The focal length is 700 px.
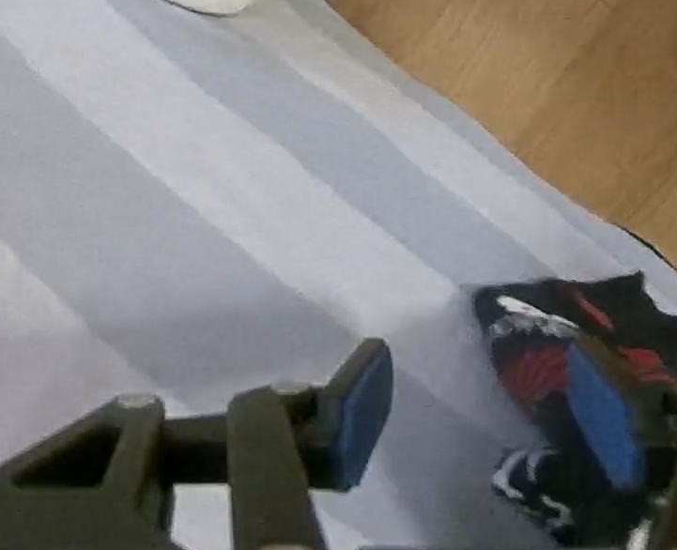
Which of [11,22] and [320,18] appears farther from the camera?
[320,18]

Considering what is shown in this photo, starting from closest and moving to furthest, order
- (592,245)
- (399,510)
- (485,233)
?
1. (399,510)
2. (485,233)
3. (592,245)

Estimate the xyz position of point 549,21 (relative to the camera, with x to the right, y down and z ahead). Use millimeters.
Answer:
(111, -136, 350)

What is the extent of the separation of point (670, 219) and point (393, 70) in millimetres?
183

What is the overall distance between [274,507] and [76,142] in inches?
6.57

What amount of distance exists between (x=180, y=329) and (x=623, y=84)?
28.3 centimetres

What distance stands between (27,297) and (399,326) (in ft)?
0.39

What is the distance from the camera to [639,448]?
0.287 feet

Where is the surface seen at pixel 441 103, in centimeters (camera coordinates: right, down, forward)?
(5.5, -9.3, 37.4)

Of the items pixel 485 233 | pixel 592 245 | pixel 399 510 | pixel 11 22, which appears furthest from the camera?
pixel 592 245

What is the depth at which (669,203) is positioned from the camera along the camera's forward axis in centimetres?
37.6

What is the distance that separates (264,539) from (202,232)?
0.15 meters

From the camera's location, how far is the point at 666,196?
0.38 m

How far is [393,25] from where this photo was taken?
0.38m

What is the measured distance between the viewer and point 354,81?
333mm

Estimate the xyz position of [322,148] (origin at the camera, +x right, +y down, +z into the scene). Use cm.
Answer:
(-0.7, -5.0, 27.9)

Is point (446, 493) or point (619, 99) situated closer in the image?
point (446, 493)

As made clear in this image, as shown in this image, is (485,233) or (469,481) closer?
(469,481)

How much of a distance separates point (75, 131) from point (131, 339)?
7.6 centimetres

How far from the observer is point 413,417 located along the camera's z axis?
0.687ft

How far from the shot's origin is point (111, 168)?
0.693ft

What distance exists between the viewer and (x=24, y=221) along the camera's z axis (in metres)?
0.18

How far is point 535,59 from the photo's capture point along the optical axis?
1.197 feet
